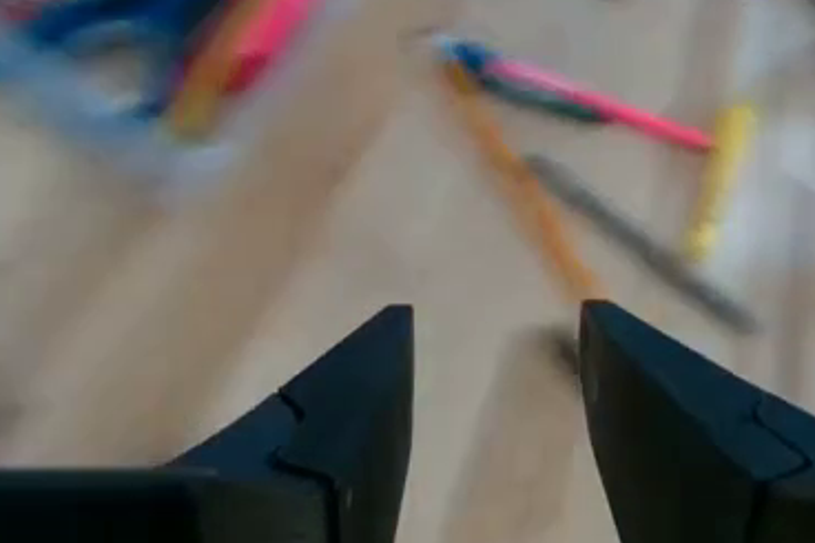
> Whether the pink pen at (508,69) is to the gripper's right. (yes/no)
yes
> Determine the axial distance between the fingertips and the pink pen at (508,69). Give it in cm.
25.7 cm
